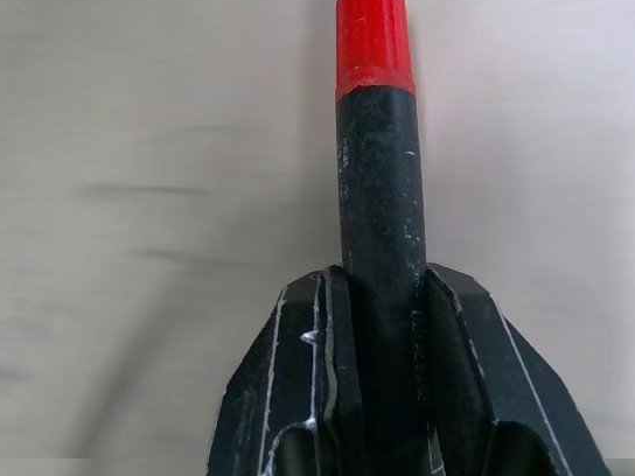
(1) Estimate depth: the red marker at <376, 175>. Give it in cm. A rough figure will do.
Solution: 9 cm.
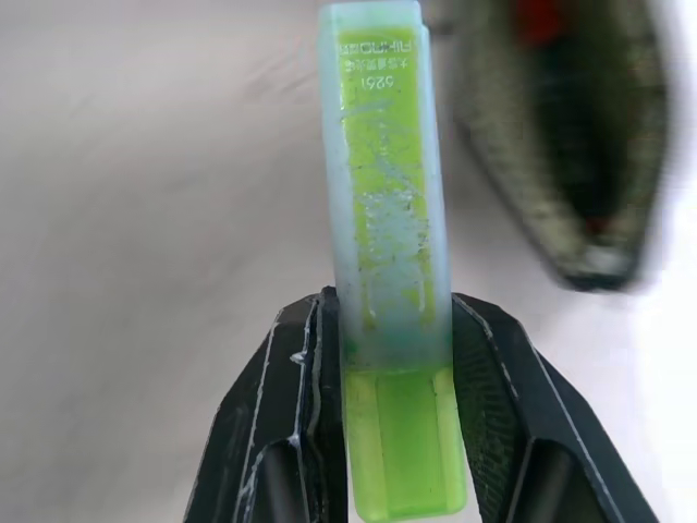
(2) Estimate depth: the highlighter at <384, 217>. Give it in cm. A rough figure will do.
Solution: 8 cm.
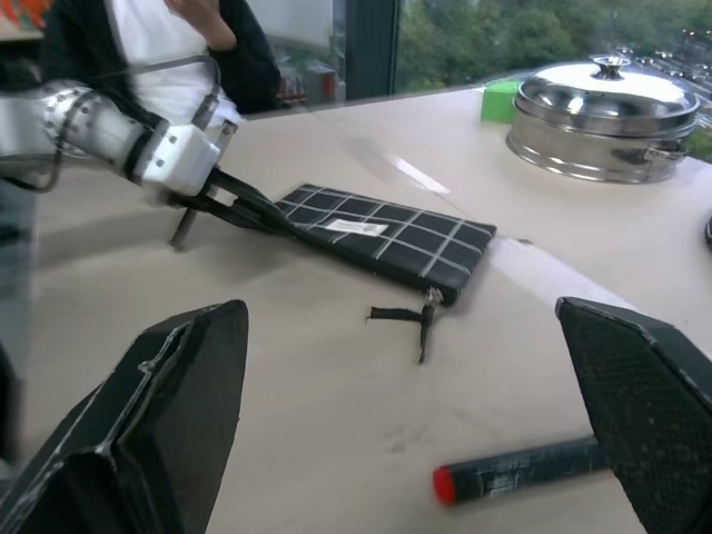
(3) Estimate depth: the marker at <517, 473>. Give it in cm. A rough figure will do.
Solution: 21 cm.
